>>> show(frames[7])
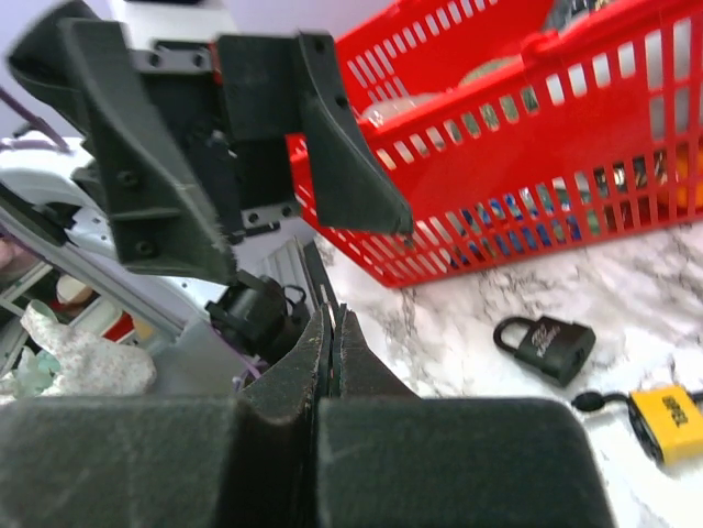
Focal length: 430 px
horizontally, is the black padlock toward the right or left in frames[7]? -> Right.
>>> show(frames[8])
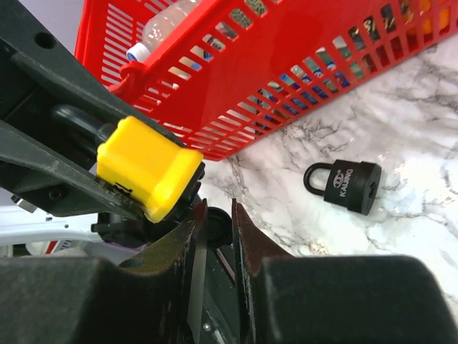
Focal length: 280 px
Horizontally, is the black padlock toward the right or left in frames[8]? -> Right.
